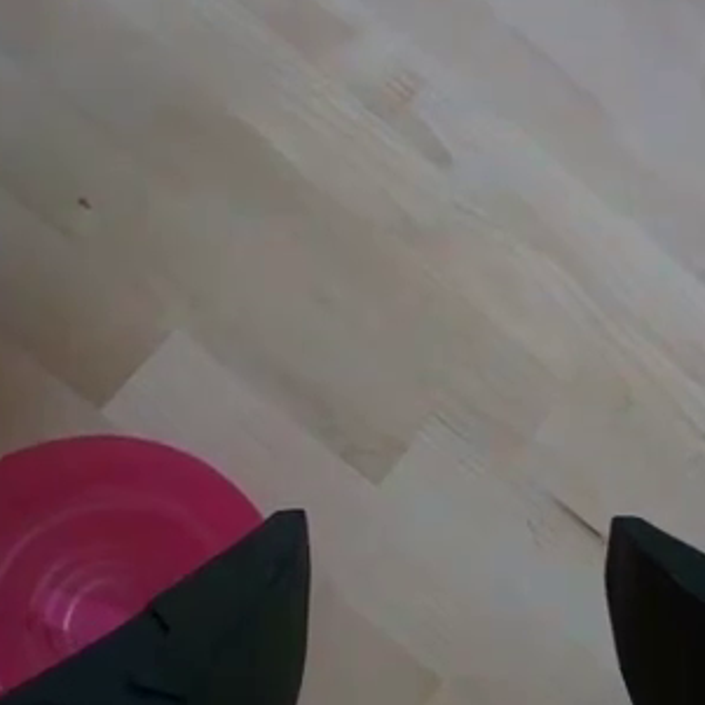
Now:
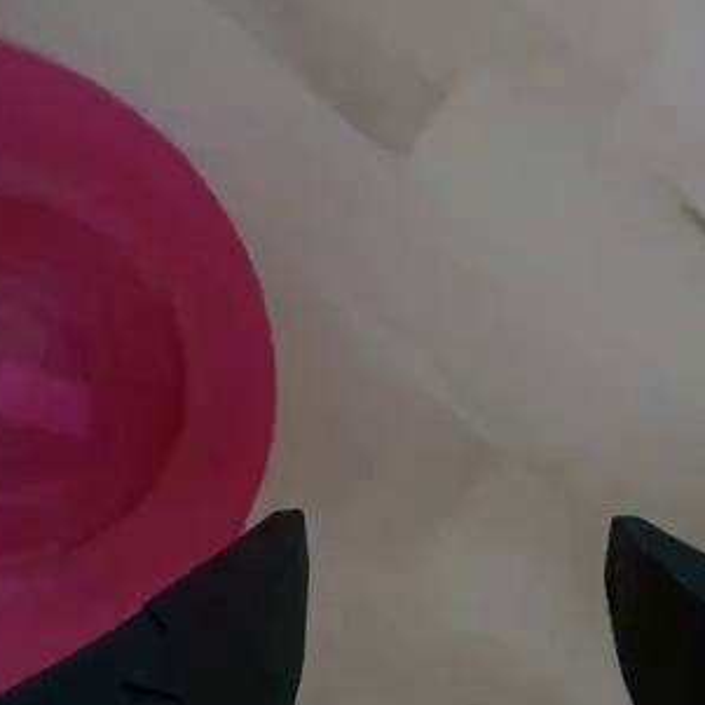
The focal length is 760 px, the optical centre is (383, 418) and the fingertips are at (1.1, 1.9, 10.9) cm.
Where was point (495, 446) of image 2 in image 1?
[443, 679]
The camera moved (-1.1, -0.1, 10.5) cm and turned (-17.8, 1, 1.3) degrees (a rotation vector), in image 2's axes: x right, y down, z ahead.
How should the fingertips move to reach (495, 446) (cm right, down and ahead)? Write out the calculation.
Match in image 1: (443, 679)
Lens distortion: small
Corrected for the turn = (443, 679) rotated by (17.8, -1, -1.3) degrees = (430, 432)
Disparity in x = 430 − 495 = -65 px
Pixels from centre = 430 − 383 = 47 px
Depth = (focal length × move right − pixels from centre × move ahead) / disparity = (760 × (-1.1) − 47 × 10.5) / (-65) = (-836 − 493.5) / (-65) = -1329.5 / (-65) = 20.5 cm
Right of the camera = (x − centre x) × depth / focal length = (495 − 383) × 20.5 / 760 = 3.0 cm
Down from the camera = (y − centre y) × depth / focal length = (446 − 418) × 20.5 / 760 = 0.8 cm
From the fingertips = (right, down, depth) − fingertips = (3.0, 0.8, 20.5) − (1.1, 1.9, 10.9) = (1.9, -1.1, 9.6) cm
Between the fingers? no
